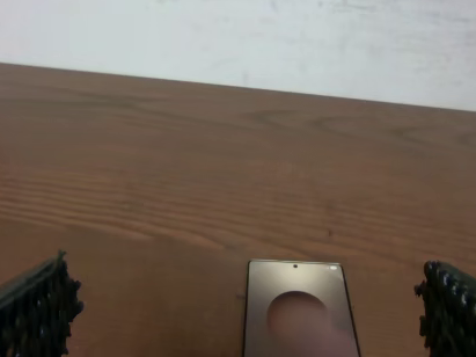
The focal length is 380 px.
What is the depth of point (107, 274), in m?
0.287
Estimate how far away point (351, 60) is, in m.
0.577
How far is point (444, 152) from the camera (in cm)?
48.7
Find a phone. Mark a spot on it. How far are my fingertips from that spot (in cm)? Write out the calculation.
Where the fingertips would meet: pixel (253, 282), depth: about 9.5 cm
Phone: pixel (299, 326), depth: about 26.3 cm
Ahead = object depth - fingertip depth = 26.3 - 9.5 = 16.8 cm
Right of the fingertips: about 3.0 cm
Down from the fingertips: about 9.1 cm
Total distance = sqrt(ahead^2 + right^2 + down^2) = sqrt(16.8^2 + 3.0^2 + 9.1^2) = 19.3 cm
